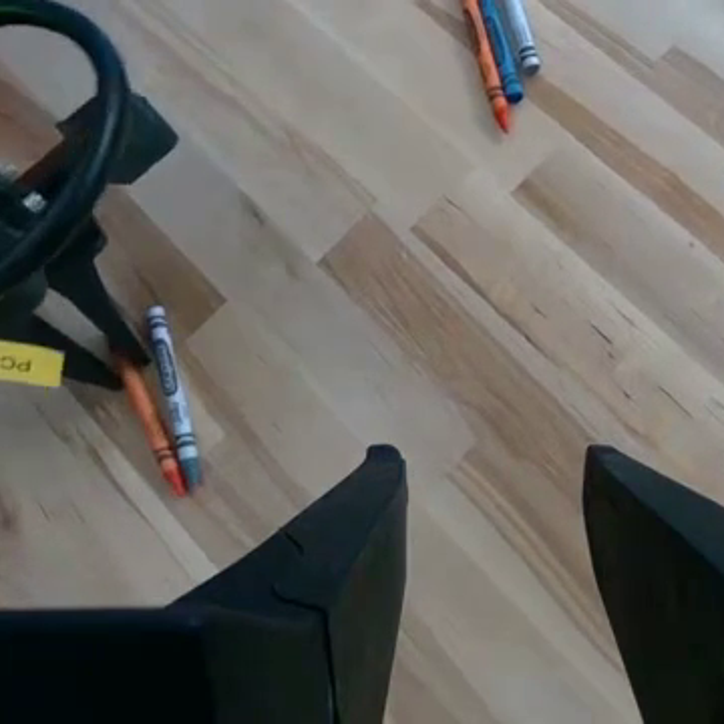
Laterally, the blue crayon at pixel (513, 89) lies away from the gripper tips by 2.4 centimeters to the right.
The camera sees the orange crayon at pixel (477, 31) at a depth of 33.0 centimeters.
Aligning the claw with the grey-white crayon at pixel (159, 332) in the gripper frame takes 15.0 centimeters to the left and 4.2 centimeters down.
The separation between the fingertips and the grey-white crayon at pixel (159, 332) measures 25.8 centimeters.
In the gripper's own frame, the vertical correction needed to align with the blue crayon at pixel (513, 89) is 7.0 centimeters up.
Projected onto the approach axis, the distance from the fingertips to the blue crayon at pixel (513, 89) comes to 25.3 centimeters.
